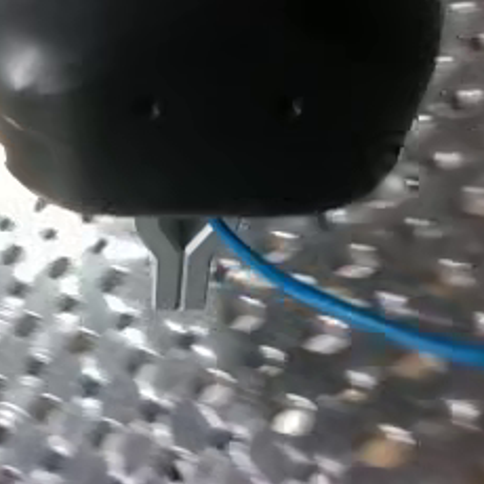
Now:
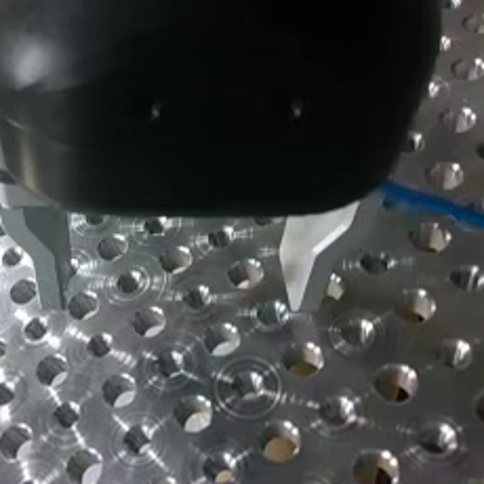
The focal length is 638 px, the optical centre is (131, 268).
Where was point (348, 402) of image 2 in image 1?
out of view
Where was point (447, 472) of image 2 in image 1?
out of view
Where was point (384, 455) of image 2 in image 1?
out of view
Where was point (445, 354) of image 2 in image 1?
out of view
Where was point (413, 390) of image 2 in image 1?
out of view
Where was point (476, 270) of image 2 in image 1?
out of view
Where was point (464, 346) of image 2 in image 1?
out of view
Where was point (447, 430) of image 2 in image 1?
out of view
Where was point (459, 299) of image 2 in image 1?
out of view
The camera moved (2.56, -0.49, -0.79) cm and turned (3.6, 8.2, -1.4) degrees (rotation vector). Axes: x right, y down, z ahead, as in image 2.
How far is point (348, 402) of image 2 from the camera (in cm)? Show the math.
Same point in image 1: out of view, so can't triangulate
Depth by eye ≈ 14.2 cm
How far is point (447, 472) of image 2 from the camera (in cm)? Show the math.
Same point in image 1: out of view, so can't triangulate
Depth by eye ≈ 12.9 cm
